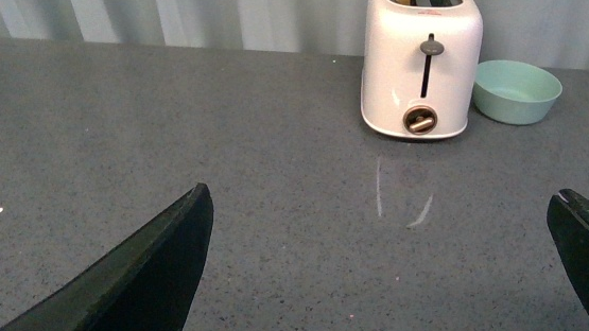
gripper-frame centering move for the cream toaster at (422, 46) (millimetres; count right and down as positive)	77, 87
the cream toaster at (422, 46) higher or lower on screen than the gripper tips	higher
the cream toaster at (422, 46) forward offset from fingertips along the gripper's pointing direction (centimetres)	33
